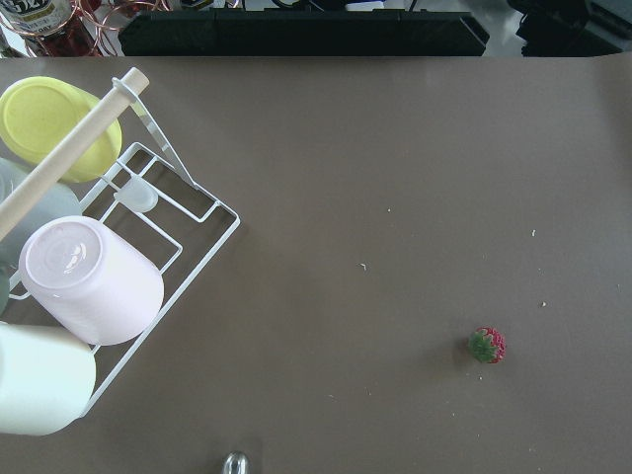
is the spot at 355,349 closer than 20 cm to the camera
no

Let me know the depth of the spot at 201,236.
44.4 cm

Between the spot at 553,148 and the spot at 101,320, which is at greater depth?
the spot at 553,148

